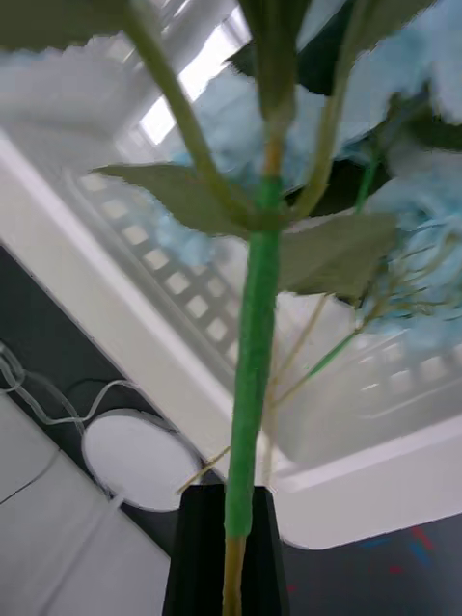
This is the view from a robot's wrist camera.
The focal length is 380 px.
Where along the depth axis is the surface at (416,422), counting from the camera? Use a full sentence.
The camera sees the surface at (416,422) at a depth of 251 mm.

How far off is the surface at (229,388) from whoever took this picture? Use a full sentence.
From the lens, the surface at (229,388) is about 290 mm away.

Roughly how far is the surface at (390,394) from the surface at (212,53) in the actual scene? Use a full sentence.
From the surface at (390,394) to the surface at (212,53) it is 298 mm.

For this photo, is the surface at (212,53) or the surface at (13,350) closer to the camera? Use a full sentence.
Of the two, the surface at (212,53) and the surface at (13,350), the one nearest the camera is the surface at (212,53).

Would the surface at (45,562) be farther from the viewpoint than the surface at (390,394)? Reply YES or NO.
YES

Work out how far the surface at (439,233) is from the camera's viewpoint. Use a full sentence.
From the viewpoint of this photo, the surface at (439,233) is 288 mm away.

